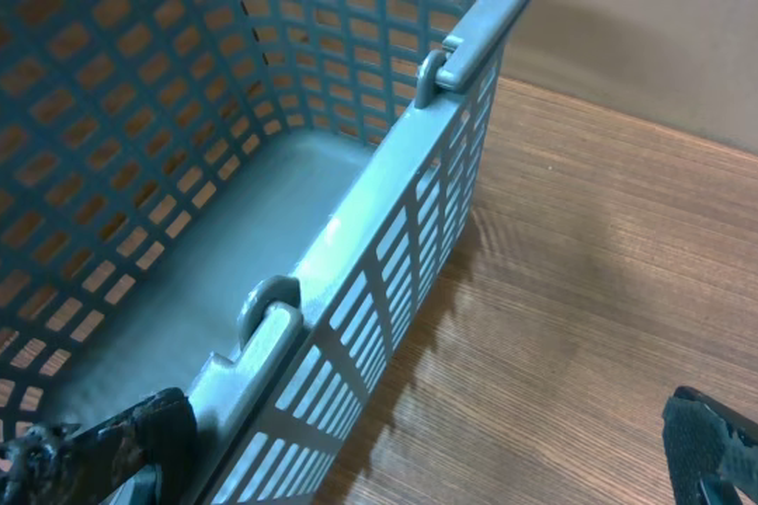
Should the TCP slide left or right to align with the grey plastic lattice basket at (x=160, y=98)?
Answer:
left
Tell me how far into the scene the grey plastic lattice basket sits, measured from the camera. (in inches)
Answer:
13.9
